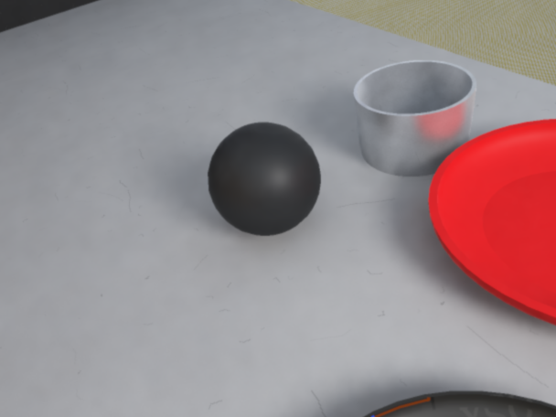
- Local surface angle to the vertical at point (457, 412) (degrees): 53°
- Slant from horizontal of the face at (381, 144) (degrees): 88°
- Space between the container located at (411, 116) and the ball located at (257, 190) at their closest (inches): 2 inches
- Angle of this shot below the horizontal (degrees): 39°
